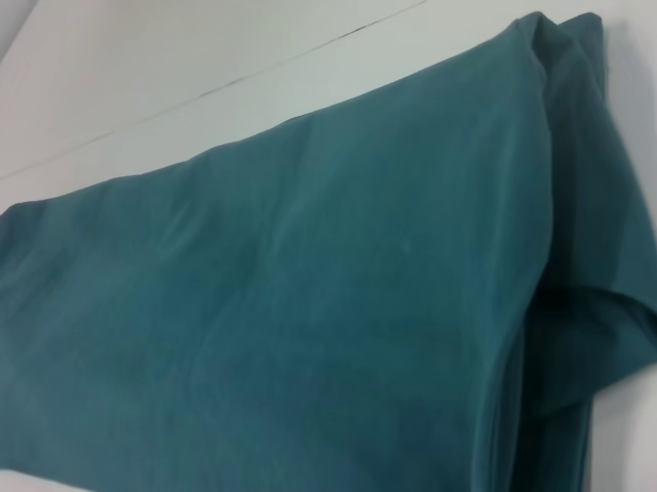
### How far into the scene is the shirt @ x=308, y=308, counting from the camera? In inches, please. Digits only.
11.9

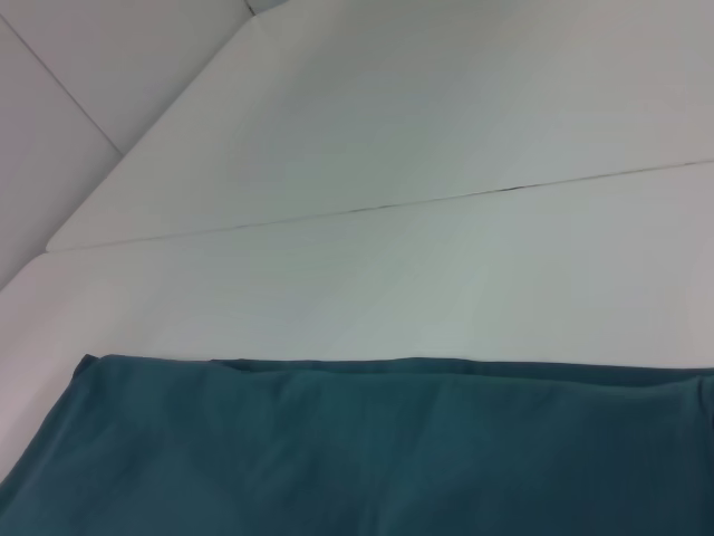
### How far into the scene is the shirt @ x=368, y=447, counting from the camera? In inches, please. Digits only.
14.5

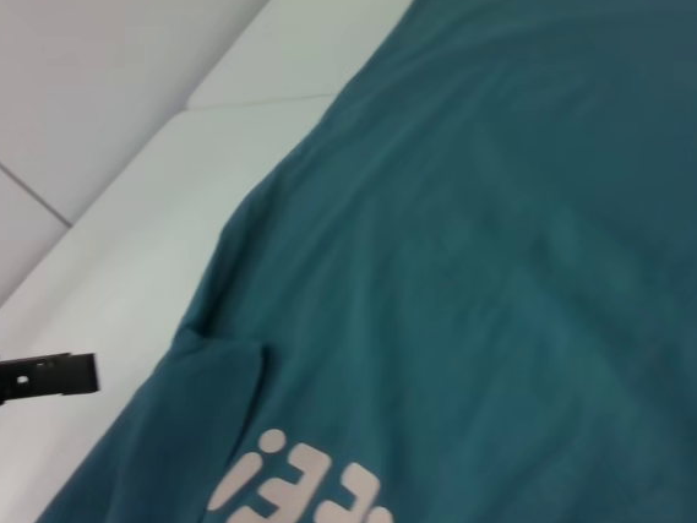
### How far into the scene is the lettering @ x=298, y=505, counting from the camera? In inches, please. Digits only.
13.8

